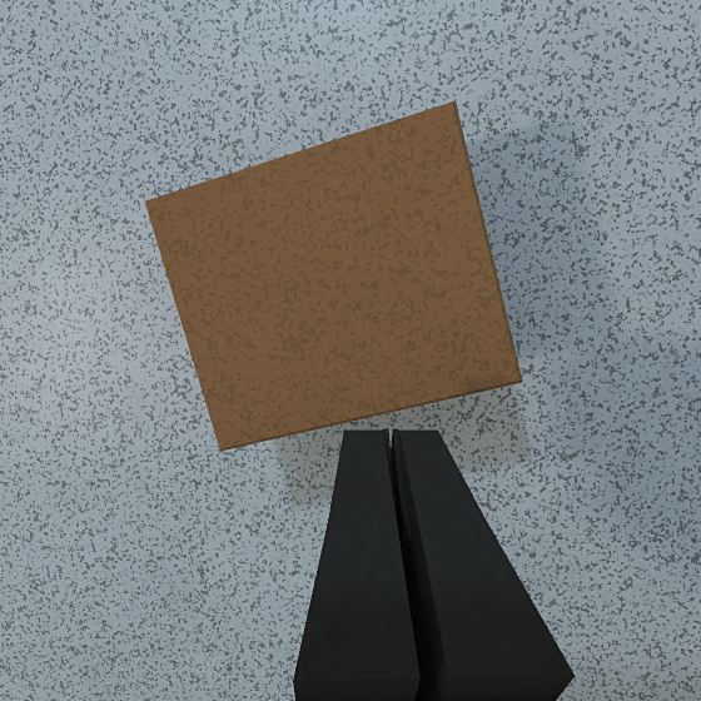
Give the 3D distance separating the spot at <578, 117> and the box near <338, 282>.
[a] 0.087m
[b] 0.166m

a

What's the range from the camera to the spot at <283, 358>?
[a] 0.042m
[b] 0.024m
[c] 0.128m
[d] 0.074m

c

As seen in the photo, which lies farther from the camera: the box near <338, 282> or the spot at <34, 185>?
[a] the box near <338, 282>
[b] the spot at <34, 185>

b

